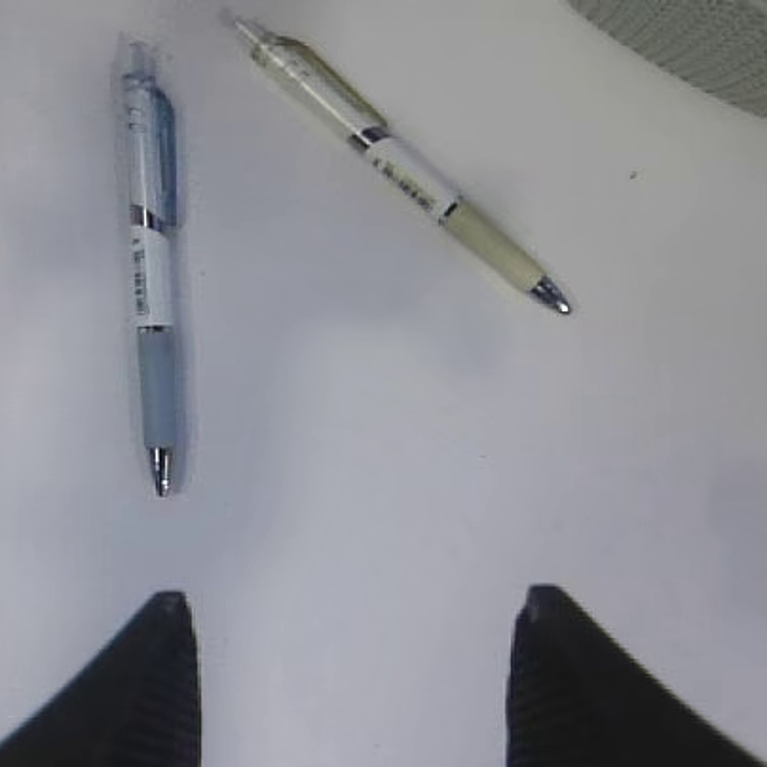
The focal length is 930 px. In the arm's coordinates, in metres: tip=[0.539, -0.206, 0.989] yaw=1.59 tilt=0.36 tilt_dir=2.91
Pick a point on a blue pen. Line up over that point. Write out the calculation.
Blue pen: pixel (149, 109)
Spot straight below the gripper: (284, 451)
Gap right in the picture ≈ -0.042 m
Gap up in the picture ≈ 0.114 m
Picture right, in the arm's axes = (cos(yaw), sin(yaw)) = (cos(1.59), sin(1.59)) = (-0.019, 1.000)
Picture up, in the arm's axes = (-sin(yaw), cos(yaw)) = (-1.000, -0.019)
Move = gap right × picture right + gap up × picture up = -0.042 × (-0.019, 1.000) + 0.114 × (-1.000, -0.019) = (-0.113, -0.044) m
New position = tip + move = (0.539, -0.206) + (-0.113, -0.044) = (0.426, -0.250) m
Length of the move = √((-0.113)² + (-0.044)²) = 0.121 m
Lined up to begin with (within 0.02 m)? 0.121 ≥ 0.02, so no
